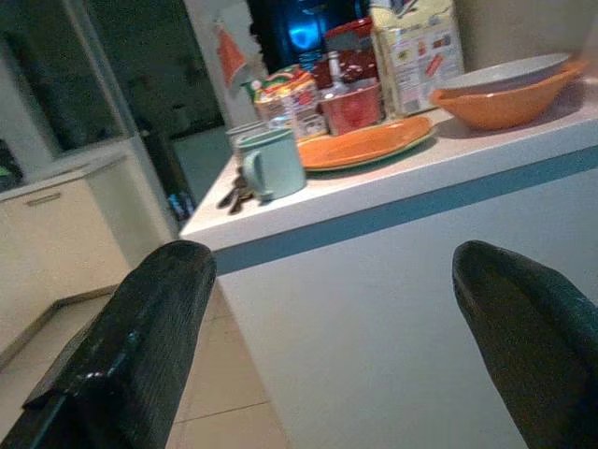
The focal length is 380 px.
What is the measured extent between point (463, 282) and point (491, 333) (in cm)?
1.5

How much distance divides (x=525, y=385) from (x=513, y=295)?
0.017 metres

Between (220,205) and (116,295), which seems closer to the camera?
(116,295)

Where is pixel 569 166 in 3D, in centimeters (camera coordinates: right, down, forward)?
(34.5, -7.6, 48.3)

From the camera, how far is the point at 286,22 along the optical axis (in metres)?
0.915

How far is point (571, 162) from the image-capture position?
48.0cm

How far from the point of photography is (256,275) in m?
0.529

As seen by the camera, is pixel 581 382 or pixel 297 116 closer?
pixel 581 382

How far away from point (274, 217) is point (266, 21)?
25.98 inches

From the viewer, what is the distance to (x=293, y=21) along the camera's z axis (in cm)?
91.2

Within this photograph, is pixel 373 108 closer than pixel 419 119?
No

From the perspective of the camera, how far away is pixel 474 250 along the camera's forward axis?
93 millimetres

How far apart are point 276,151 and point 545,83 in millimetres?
329

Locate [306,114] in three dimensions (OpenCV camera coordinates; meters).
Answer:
(0.011, -0.249, 0.851)

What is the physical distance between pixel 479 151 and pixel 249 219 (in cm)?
29.5

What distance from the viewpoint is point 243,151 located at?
0.485 m

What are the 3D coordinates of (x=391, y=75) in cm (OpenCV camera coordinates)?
(18.1, -30.2, 75.8)

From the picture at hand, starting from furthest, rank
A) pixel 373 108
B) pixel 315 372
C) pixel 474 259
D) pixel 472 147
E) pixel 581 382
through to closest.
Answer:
pixel 373 108
pixel 315 372
pixel 472 147
pixel 474 259
pixel 581 382

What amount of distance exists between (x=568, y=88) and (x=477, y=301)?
573mm

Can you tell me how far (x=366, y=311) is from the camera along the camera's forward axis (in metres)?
0.558

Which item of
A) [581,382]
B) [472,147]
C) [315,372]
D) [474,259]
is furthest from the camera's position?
[315,372]

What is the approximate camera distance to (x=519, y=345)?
74mm

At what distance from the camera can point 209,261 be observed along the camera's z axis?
97 millimetres
